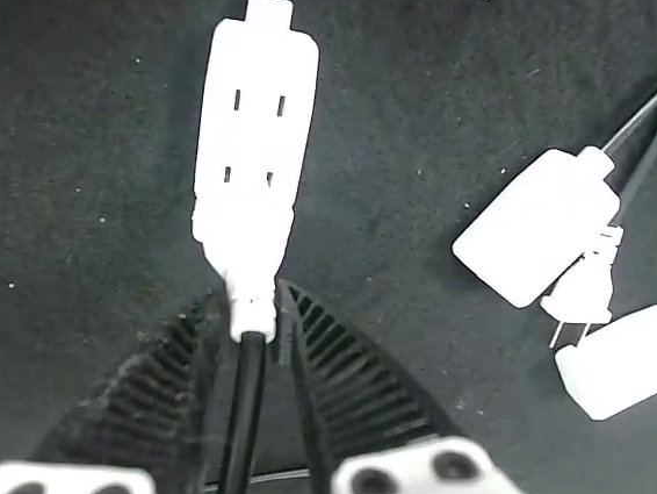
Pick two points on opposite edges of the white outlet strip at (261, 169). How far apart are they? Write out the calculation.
Real span ~ 2.9 cm
Edges: (196, 161), (300, 174)
Apparent span = sqrt((300 - 196)**2 + (174 - 161)**2) = 105 px
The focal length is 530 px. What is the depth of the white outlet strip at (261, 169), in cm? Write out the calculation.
Distance = focal length * real span / apparent span = 530 * 2.9 / 105 = 14.6 cm
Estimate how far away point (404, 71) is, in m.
0.162
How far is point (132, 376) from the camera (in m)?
0.095
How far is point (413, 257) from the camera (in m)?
0.194
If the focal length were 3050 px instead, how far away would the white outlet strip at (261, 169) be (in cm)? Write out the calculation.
Distance = focal length * real span / apparent span = 3050 * 2.9 / 105 = 84.2 cm
